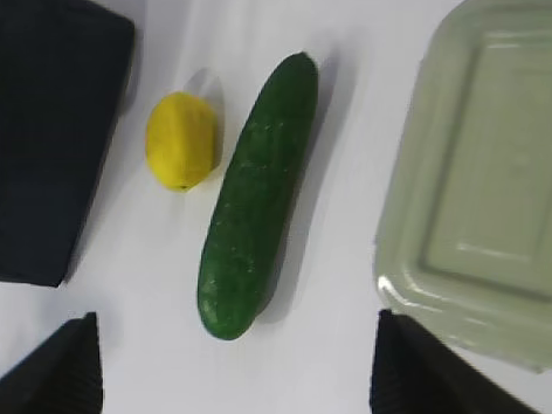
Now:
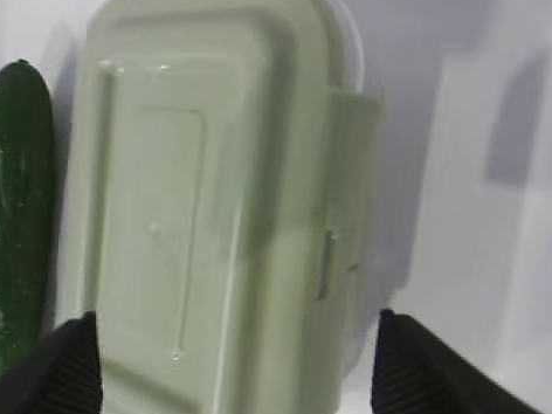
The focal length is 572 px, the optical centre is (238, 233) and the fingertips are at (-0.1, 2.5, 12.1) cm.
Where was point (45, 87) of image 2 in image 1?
[317, 76]
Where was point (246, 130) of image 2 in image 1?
out of view
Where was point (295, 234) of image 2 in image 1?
out of view
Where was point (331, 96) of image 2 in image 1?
out of view
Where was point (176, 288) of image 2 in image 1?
[536, 209]
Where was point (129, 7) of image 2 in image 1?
[509, 0]
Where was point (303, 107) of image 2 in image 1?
out of view
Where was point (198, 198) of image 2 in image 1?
out of view
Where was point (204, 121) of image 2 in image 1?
out of view
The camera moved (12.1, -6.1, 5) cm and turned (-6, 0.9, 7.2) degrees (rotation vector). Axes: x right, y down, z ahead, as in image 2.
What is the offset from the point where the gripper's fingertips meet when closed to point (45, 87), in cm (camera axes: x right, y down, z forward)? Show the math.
In image 1: (317, 76)
Lens distortion: small
With the camera's turn undone = (317, 76) rotated by (6, -0.9, -7.2) degrees = (286, 1)
Shift in x = 286 - 45 = 241 px
Pixels from centre = 286 - 238 = 48 px
Depth = (focal length * move right - pixels from centre * move ahead) / shift = (572 * 12.1 - 48 * 5) / 241 = (6921.2 - 240) / 241 = 6681.2 / 241 = 27.7 cm
Right of the camera = (x - centre x) * depth / focal length = (45 - 238) * 27.7 / 572 = -9.3 cm
Down from the camera = (y - centre y) * depth / focal length = (87 - 233) * 27.7 / 572 = -7.1 cm
Offset = (right, down, depth) - fingertips = (-9.3, -7.1, 27.7) - (-0.1, 2.5, 12.1) = (-9.2, -9.6, 15.6) cm
Between the fingers? no
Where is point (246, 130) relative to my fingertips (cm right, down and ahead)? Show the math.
In image 1: out of view, so can't triangulate
Depth by eye ~ 14.5 cm
Right of the camera = (x - centre x) * depth / focal length = (246 - 238) * 14.5 / 572 = 0.2 cm
Down from the camera = (y - centre y) * depth / focal length = (130 - 233) * 14.5 / 572 = -2.6 cm
Offset = (right, down, depth) - fingertips = (0.2, -2.6, 14.5) - (-0.1, 2.5, 12.1) = (0.3, -5.1, 2.4) cm
Between the fingers? no
